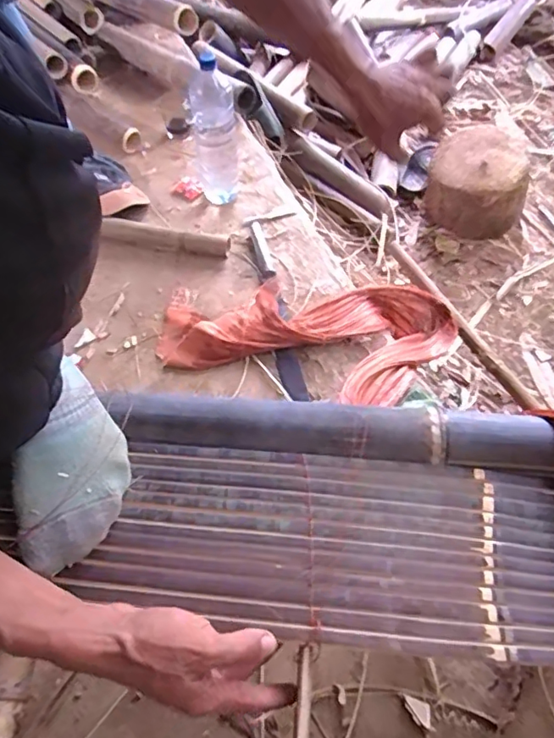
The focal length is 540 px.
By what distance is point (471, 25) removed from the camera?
6.895 feet

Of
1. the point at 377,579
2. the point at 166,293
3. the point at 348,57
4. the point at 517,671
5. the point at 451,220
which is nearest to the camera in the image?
the point at 377,579

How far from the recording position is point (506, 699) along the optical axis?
67.0 cm

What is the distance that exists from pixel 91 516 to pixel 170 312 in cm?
65.9

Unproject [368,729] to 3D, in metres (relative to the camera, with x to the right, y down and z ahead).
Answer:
(0.114, 0.450, 0.673)

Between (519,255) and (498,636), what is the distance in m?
1.27

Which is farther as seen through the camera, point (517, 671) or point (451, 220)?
point (451, 220)

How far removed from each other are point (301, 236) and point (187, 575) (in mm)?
866

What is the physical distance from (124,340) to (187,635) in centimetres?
74.1

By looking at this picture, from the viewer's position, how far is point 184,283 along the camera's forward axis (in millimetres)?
1108

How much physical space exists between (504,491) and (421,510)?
0.261ft

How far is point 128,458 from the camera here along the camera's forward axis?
501 mm

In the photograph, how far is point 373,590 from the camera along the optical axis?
0.44m

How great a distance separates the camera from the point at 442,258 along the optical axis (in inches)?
57.73

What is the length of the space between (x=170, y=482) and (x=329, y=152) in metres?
1.36

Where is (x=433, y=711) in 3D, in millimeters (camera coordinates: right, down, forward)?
(196, 430, 676)

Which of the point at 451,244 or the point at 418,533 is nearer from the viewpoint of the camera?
the point at 418,533

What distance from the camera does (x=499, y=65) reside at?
2.00 meters

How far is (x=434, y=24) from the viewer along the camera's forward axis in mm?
2120

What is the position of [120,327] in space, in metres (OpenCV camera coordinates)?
(-0.304, -0.081, 1.047)

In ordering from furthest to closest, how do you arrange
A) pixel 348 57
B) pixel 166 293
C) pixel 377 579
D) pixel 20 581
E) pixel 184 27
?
pixel 184 27 → pixel 166 293 → pixel 348 57 → pixel 377 579 → pixel 20 581

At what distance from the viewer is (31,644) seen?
342 millimetres
